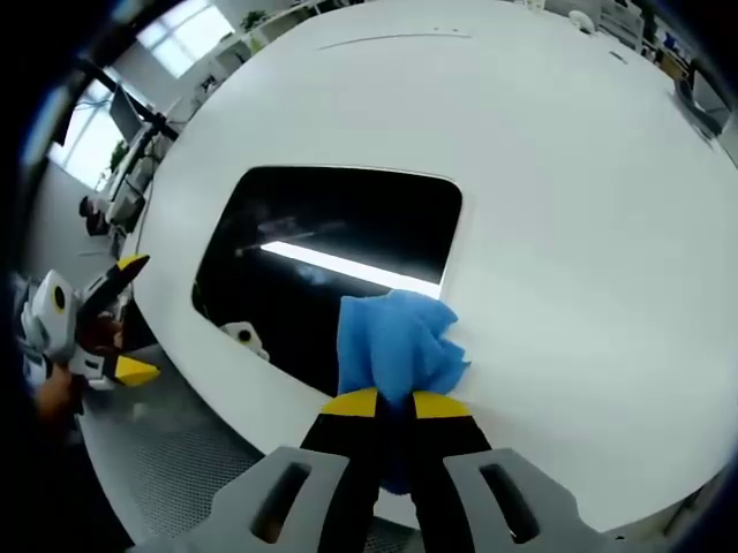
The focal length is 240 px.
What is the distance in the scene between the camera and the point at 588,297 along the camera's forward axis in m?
0.117

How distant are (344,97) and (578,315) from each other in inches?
12.07

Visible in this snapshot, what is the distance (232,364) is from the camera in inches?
6.69

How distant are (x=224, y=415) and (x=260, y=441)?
4.6cm

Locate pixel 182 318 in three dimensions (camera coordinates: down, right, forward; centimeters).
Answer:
(4.2, -22.3, 20.2)

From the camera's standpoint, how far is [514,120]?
16.1 centimetres

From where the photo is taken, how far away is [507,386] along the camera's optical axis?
0.393 feet

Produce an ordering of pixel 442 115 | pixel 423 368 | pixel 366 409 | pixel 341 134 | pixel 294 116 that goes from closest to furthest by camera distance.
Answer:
pixel 366 409
pixel 423 368
pixel 442 115
pixel 341 134
pixel 294 116

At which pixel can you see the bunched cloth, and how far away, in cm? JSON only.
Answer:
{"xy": [399, 341], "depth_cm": 10.3}

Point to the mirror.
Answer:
[329,248]

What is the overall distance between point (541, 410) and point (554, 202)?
0.141 m

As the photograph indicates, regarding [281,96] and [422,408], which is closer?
[422,408]

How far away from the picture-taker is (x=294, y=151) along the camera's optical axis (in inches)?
8.30

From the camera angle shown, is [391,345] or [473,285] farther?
[473,285]

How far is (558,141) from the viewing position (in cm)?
14.6

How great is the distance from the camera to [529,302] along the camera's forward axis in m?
0.128

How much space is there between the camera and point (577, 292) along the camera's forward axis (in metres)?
0.120

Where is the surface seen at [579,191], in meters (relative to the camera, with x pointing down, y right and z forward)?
(-0.069, 0.152, 0.133)

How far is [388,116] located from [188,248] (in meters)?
0.271
